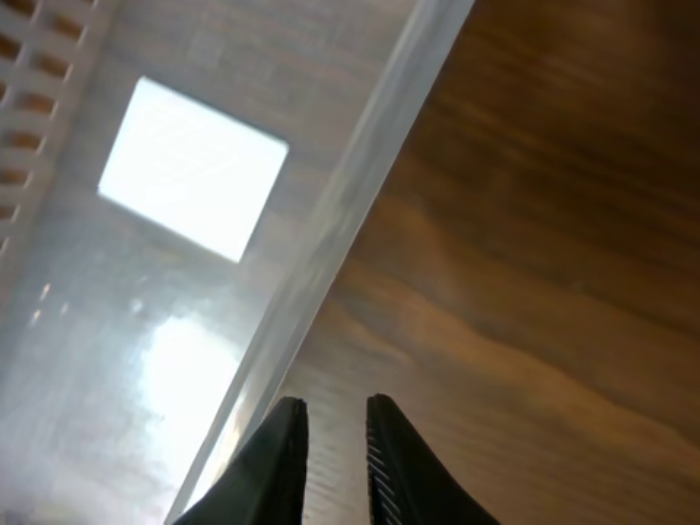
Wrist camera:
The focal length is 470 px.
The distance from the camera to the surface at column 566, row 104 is 6.2 inches.
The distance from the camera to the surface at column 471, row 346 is 6.7 inches.
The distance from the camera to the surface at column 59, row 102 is 6.5 inches.
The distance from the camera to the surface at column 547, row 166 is 6.3 inches.
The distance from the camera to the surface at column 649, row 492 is 6.7 inches.
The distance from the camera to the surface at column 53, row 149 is 6.7 inches.
